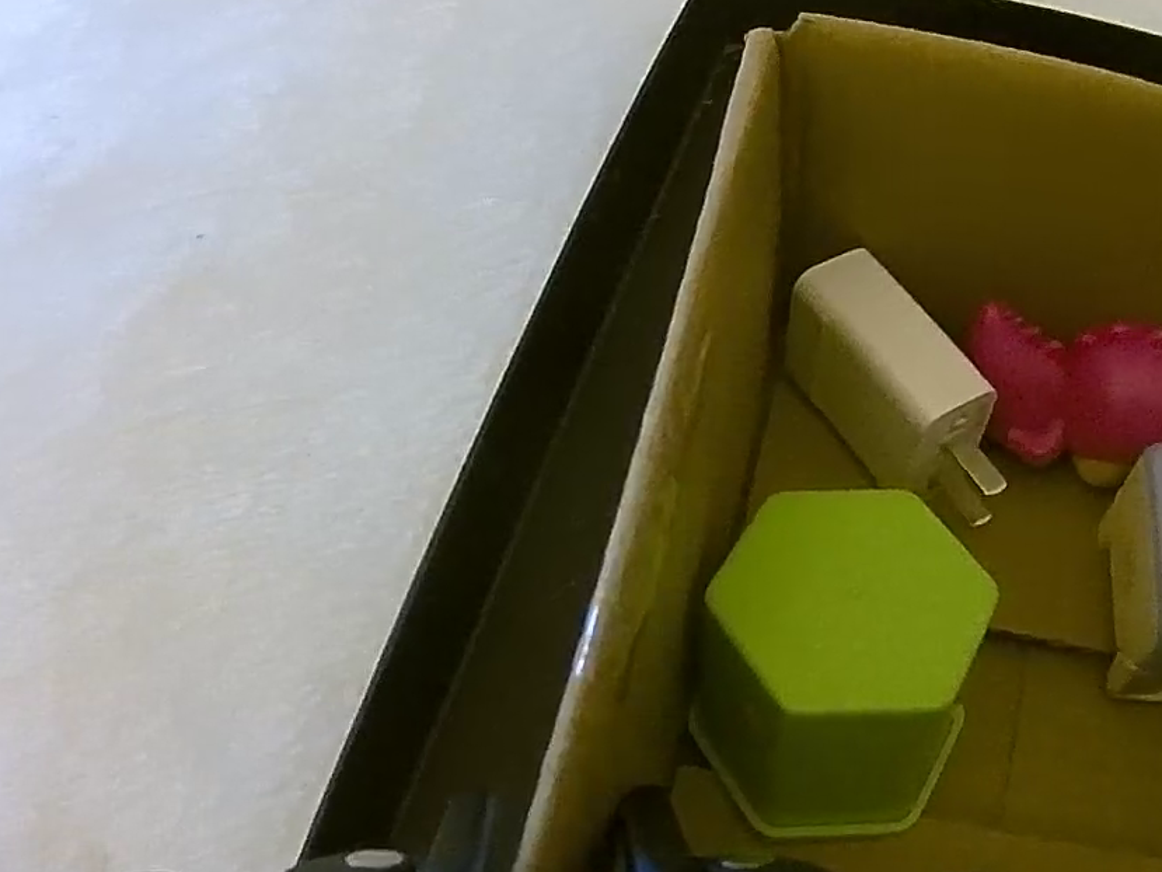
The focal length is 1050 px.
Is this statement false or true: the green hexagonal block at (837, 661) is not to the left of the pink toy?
false
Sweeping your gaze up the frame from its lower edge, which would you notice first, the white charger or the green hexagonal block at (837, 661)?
the green hexagonal block
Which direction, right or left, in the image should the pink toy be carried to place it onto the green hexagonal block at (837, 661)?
left
